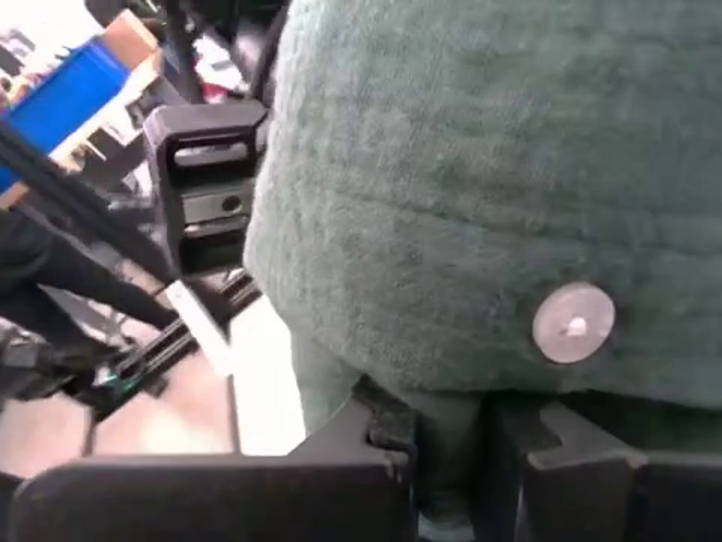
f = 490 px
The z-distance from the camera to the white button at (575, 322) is 73 mm.
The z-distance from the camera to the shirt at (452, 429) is 78 mm.
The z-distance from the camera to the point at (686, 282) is 73 mm.
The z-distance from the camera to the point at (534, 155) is 69 mm.
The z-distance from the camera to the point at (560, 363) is 76 mm.
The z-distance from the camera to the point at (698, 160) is 70 mm.
